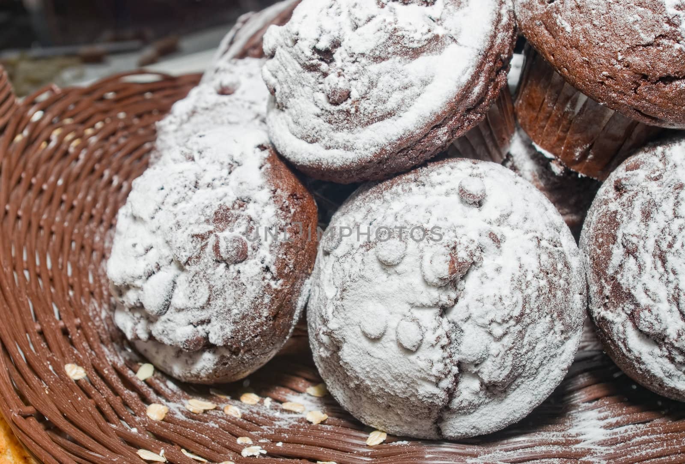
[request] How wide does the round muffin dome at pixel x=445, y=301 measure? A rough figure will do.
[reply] 0.08 metres
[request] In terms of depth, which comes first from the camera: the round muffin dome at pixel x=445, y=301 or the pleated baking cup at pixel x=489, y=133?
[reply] the round muffin dome
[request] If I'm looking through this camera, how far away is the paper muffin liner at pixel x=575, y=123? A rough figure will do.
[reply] 0.23 metres
